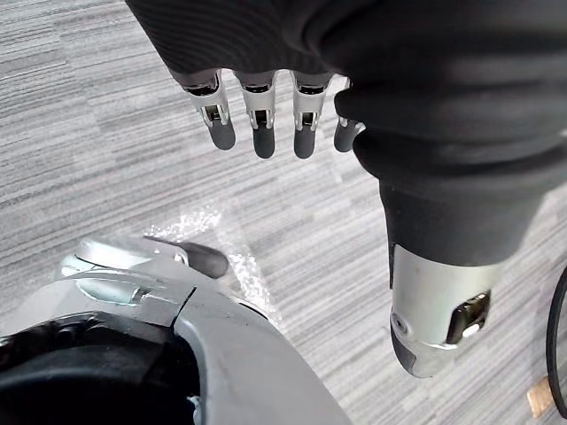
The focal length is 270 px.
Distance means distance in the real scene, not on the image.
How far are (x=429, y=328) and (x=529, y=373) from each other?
1.20 metres

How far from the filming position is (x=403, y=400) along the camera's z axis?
2.350ft

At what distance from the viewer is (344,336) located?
644 millimetres

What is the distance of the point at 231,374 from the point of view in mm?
93

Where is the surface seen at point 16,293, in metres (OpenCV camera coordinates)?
(-0.474, 0.126, 0.455)

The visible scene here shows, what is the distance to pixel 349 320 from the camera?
64.5 centimetres

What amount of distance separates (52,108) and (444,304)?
644mm

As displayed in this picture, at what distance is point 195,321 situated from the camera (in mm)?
120

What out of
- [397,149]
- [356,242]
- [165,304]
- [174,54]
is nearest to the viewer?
[397,149]

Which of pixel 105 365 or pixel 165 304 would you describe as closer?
pixel 105 365

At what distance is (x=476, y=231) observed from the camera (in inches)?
2.57

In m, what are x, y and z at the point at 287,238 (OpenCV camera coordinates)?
(-0.008, 0.040, 0.591)

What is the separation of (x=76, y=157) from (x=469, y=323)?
606mm

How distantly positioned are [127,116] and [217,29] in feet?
1.74

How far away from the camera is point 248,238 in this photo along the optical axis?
0.56 metres

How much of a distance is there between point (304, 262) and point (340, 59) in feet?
1.83

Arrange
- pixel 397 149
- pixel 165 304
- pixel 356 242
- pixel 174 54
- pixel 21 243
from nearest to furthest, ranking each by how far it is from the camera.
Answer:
pixel 397 149 < pixel 174 54 < pixel 165 304 < pixel 21 243 < pixel 356 242

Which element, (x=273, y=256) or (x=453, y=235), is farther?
(x=273, y=256)

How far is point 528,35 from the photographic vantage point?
0.04 m

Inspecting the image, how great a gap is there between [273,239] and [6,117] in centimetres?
51.5

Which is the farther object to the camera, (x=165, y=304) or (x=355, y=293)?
(x=355, y=293)

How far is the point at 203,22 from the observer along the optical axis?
7.1 cm

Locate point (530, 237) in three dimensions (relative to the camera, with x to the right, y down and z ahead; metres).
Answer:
(0.806, 0.058, 0.898)
